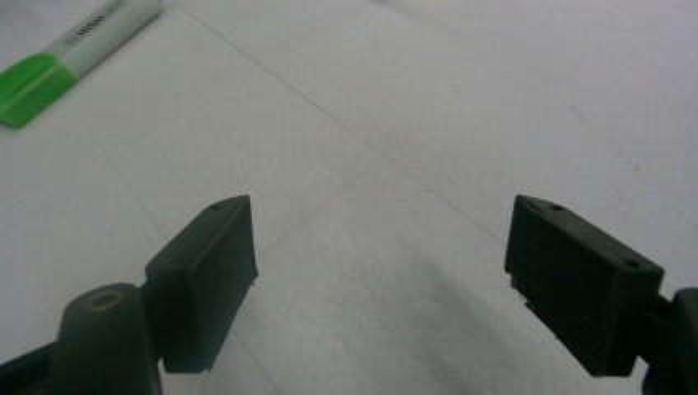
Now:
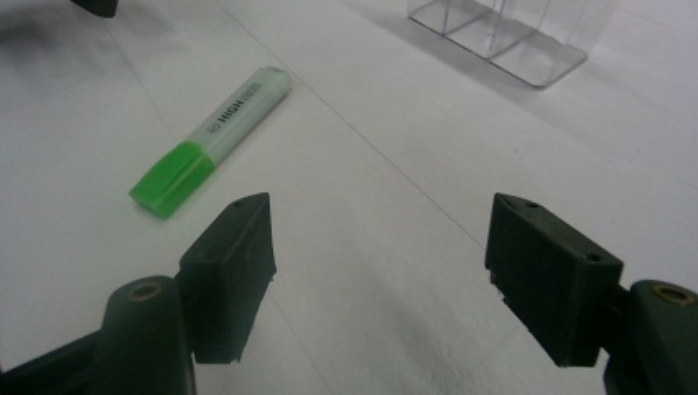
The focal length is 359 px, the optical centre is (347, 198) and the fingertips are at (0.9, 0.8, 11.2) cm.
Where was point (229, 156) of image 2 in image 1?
[94, 69]
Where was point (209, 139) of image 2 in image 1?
[65, 50]
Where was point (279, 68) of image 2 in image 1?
out of view
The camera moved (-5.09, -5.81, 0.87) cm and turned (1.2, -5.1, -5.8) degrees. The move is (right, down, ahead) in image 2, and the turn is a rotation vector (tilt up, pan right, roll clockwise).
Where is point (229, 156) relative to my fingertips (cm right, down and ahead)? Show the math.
In image 1: (94, 69)
Lens distortion: small
Corrected for the turn = (94, 69) rotated by (-1.2, 5.1, 5.8) degrees = (153, 62)
Parallax in y = 62 - 156 = -94 px
Pixels from centre = 62 - 198 = -136 px
Depth = (focal length * move down - pixels from centre * move ahead) / parallax = (359 * (-5.81) - (-136) * 0.87) / (-94) = (-2085.79 - (-118.32)) / (-94) = -1967.47 / (-94) = 20.9 cm
Right of the camera = (x - centre x) * depth / focal length = (229 - 347) * 20.9 / 359 = -6.9 cm
Down from the camera = (y - centre y) * depth / focal length = (156 - 198) * 20.9 / 359 = -2.4 cm
Offset = (right, down, depth) - fingertips = (-6.9, -2.4, 20.9) - (0.9, 0.8, 11.2) = (-7.8, -3.2, 9.7) cm
If I closed now, would that point be between the fingertips? no
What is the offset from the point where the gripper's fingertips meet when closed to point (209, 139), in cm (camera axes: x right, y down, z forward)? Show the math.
In image 1: (65, 50)
Lens distortion: small
Corrected for the turn = (65, 50) rotated by (-1.2, 5.1, 5.8) degrees = (130, 43)
Parallax in y = 43 - 139 = -96 px
Pixels from centre = 43 - 198 = -155 px
Depth = (focal length * move down - pixels from centre * move ahead) / parallax = (359 * (-5.81) - (-155) * 0.87) / (-96) = (-2085.79 - (-134.85)) / (-96) = -1950.94 / (-96) = 20.3 cm
Right of the camera = (x - centre x) * depth / focal length = (209 - 347) * 20.3 / 359 = -7.8 cm
Down from the camera = (y - centre y) * depth / focal length = (139 - 198) * 20.3 / 359 = -3.3 cm
Offset = (right, down, depth) - fingertips = (-7.8, -3.3, 20.3) - (0.9, 0.8, 11.2) = (-8.7, -4.1, 9.1) cm
If I closed now, would that point be between the fingertips? no
